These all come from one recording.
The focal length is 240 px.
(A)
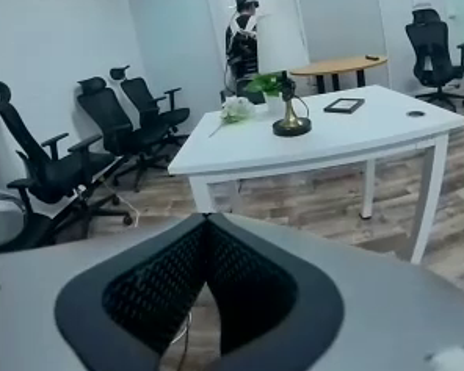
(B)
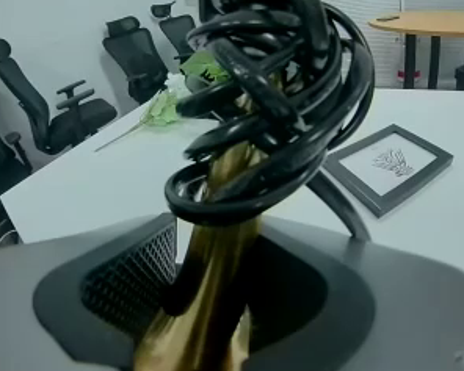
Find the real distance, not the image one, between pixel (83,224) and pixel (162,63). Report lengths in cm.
200.1

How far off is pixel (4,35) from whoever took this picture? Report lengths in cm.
99.8

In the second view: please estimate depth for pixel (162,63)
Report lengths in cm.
189.5

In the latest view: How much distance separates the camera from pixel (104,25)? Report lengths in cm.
157.6

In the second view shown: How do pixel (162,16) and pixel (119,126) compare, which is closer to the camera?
pixel (119,126)

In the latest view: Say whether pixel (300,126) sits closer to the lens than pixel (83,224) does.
yes

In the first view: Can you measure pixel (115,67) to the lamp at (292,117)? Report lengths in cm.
255.2

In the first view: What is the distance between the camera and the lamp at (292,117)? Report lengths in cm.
71.8

